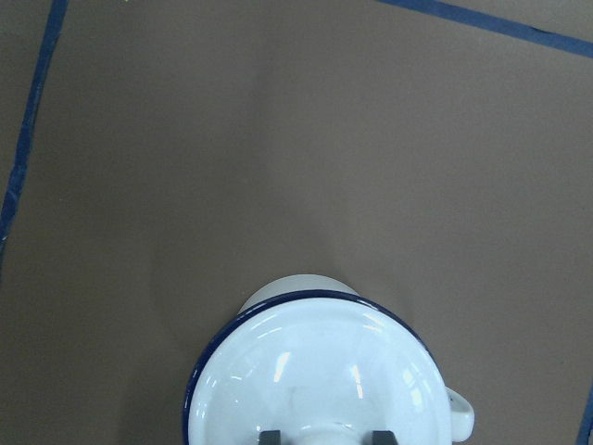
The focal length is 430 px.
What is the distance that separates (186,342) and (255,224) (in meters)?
0.087

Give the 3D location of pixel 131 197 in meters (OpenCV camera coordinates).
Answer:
(-0.105, -0.017, 0.272)

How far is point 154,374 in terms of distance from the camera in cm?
27.5

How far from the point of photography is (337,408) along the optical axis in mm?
160

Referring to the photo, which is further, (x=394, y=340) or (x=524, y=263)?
(x=524, y=263)

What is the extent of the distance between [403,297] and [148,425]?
18.3cm

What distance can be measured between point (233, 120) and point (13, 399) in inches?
8.91

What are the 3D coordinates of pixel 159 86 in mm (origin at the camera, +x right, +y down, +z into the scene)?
(-86, -87, 271)

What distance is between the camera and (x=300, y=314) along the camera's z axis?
167 millimetres

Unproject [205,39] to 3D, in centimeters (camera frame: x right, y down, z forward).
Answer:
(-5.8, -11.7, 27.1)

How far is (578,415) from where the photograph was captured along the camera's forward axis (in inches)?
11.14

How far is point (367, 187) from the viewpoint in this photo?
0.276 m

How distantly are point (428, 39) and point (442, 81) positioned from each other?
28 mm

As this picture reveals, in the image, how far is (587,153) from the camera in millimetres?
279

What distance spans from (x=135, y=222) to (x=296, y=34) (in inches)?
6.17

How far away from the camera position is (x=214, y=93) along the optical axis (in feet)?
0.893

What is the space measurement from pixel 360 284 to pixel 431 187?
77 mm

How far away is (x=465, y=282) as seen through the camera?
279mm

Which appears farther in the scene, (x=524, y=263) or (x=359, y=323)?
(x=524, y=263)

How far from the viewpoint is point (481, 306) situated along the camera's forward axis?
0.917 ft
